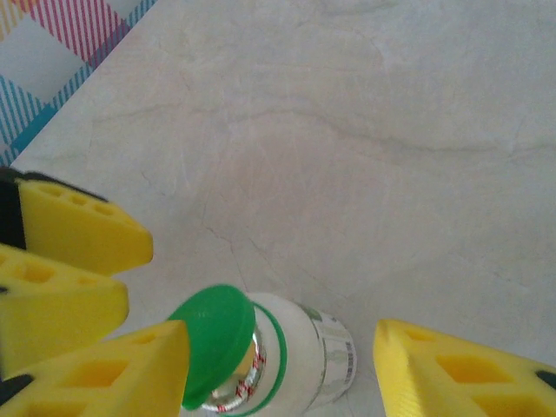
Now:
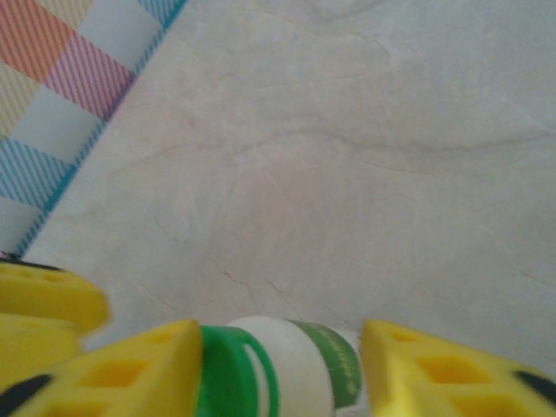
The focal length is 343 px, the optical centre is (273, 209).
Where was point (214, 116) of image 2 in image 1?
[211, 83]
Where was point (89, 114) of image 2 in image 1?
[73, 55]
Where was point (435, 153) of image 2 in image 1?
[408, 150]
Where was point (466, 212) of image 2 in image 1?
[424, 201]
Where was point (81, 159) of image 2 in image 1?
[59, 101]
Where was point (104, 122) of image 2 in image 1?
[89, 67]
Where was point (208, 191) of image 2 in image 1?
[199, 152]
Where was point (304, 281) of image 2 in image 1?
[282, 242]
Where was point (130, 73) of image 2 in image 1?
[123, 21]
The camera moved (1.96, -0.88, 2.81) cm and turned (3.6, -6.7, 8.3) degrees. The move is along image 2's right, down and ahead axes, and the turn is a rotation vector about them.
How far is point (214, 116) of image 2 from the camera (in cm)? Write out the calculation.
Match in image 1: (211, 83)
Lens distortion: small
With the camera's turn undone = (211, 83) rotated by (-3.6, 6.7, -8.3) degrees = (237, 116)
Shift in x = 237 − 214 = 23 px
Pixels from centre = 237 − 273 = -36 px
Depth = (focal length × move right − pixels from centre × move ahead) ÷ shift = (343 × 1.96 − (-36) × 2.81) ÷ 23 = (672.28 − (-101.16)) ÷ 23 = 773.44 ÷ 23 = 33.6 cm
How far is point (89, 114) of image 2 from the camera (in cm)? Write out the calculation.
Match in image 1: (73, 55)
Lens distortion: small
With the camera's turn undone = (73, 55) rotated by (-3.6, 6.7, -8.3) degrees = (111, 113)
Shift in x = 111 − 89 = 22 px
Pixels from centre = 111 − 273 = -162 px
Depth = (focal length × move right − pixels from centre × move ahead) ÷ shift = (343 × 1.96 − (-162) × 2.81) ÷ 22 = (672.28 − (-455.22)) ÷ 22 = 1127.5 ÷ 22 = 51.2 cm
